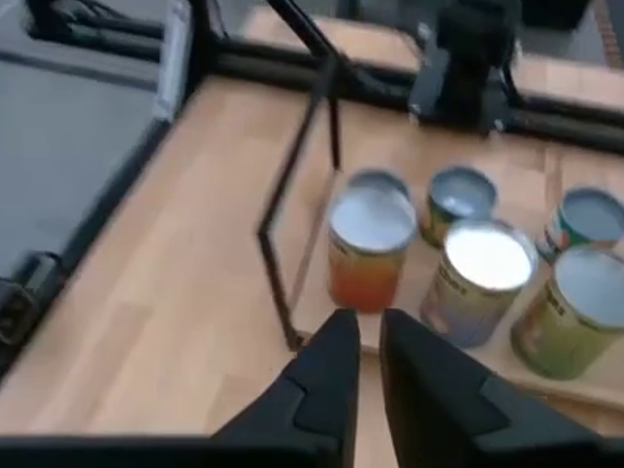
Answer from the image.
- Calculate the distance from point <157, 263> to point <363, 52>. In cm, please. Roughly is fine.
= 44
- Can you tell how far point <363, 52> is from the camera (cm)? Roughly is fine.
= 76
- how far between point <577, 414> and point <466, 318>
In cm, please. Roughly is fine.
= 16
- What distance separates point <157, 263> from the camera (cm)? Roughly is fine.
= 53
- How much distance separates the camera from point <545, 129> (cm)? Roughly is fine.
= 64
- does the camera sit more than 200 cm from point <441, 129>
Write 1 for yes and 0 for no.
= 0
